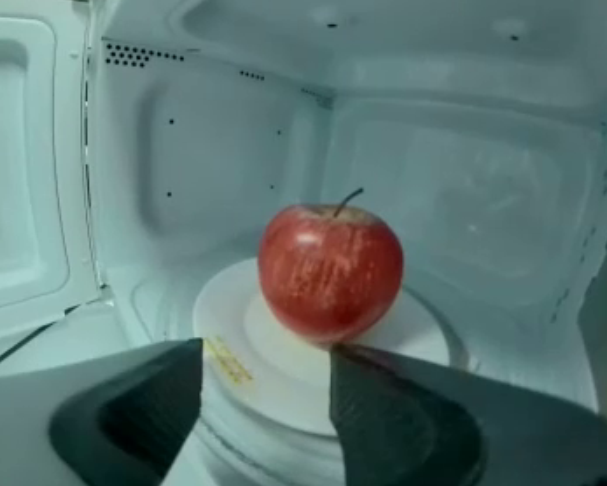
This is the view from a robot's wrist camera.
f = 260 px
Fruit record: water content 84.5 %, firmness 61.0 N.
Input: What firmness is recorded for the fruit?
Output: The recorded firmness is 61.0 N.
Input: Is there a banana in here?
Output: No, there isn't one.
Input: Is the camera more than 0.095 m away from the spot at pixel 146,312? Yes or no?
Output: Yes.
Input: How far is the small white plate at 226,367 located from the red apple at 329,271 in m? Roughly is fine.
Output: 0.07 m.
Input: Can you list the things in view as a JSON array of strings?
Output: ["apple", "plate", "microwave", "gripper fingers"]
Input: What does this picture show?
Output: A red apple sits on a white plate inside an open microwave, with two dark-tipped gripper fingers in front of it.
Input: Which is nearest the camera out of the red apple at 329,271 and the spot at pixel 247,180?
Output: The red apple at 329,271.
